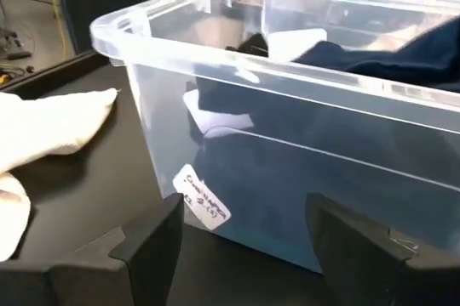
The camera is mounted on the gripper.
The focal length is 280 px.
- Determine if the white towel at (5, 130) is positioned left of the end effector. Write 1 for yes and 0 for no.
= 1
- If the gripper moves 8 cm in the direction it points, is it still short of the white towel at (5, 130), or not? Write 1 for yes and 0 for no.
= 1
